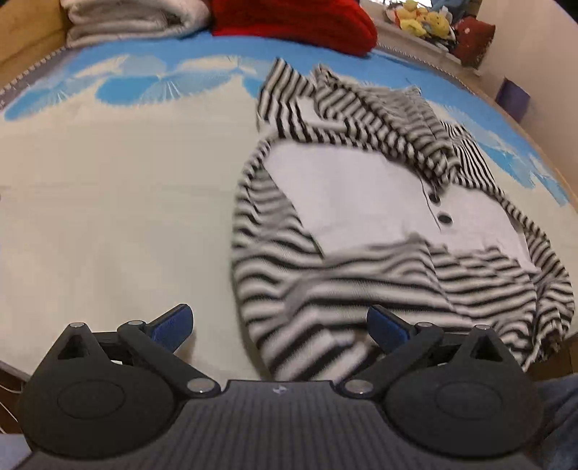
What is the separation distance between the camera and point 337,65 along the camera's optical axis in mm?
642

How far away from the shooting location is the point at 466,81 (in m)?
1.154

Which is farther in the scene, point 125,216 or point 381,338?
point 125,216

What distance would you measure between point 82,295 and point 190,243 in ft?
0.355

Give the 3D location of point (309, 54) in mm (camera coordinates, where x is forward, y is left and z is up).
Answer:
(663, -82, 560)

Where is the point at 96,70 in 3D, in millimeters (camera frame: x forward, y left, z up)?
(437, 453, 418)

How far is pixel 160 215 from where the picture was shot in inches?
9.28

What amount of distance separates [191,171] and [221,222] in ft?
0.266

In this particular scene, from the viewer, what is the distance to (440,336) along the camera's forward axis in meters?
0.081

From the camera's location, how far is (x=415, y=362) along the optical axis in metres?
0.068

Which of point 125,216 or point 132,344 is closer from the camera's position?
point 132,344

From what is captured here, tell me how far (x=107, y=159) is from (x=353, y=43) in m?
0.882

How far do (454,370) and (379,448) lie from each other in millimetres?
35

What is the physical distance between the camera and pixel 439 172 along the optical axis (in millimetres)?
318

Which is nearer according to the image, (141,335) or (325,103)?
(141,335)

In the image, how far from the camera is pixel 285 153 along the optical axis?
0.302 metres

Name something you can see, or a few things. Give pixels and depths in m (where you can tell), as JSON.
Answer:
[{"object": "small black-and-white striped garment", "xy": [361, 188]}, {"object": "bed cover", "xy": [107, 199], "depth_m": 0.235}]

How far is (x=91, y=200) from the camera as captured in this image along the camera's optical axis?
23.0 centimetres
